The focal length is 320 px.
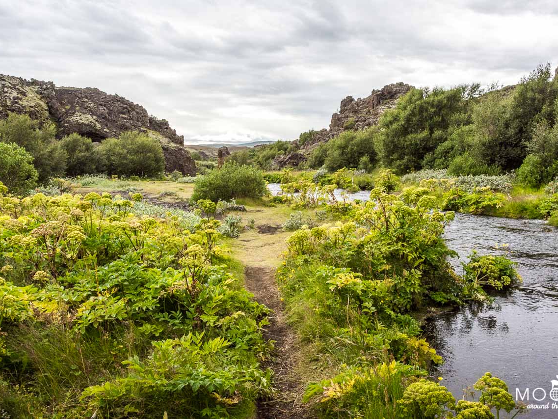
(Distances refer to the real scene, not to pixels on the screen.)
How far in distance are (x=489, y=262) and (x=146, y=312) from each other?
6520mm

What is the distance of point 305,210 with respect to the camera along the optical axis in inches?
622

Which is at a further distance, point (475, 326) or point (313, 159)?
point (313, 159)

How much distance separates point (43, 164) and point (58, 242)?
23.7 meters

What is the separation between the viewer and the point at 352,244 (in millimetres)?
6504

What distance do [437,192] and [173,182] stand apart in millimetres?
23444

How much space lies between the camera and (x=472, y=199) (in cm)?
1560

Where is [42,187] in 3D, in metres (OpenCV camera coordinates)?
(-13.33, -1.22, 18.40)

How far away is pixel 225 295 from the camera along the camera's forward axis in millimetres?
4548

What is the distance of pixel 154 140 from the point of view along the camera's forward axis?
40468mm

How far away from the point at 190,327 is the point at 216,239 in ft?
8.93

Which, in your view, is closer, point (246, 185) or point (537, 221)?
point (537, 221)

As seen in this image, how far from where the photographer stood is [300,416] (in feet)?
11.1

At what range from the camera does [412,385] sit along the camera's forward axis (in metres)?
2.80

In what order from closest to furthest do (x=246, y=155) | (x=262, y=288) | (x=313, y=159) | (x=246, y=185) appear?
(x=262, y=288) → (x=246, y=185) → (x=313, y=159) → (x=246, y=155)

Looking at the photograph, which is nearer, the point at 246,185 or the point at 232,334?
the point at 232,334

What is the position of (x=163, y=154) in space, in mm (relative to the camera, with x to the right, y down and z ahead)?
(-15018, -7077, 41956)

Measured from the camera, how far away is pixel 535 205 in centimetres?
1407

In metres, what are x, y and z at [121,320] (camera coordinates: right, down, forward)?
(-1.89, 1.33, 3.89)

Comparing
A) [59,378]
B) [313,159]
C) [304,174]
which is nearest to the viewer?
[59,378]

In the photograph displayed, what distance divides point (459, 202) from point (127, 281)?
1645cm

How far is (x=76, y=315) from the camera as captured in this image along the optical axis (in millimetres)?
3550

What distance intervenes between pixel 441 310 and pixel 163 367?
503cm
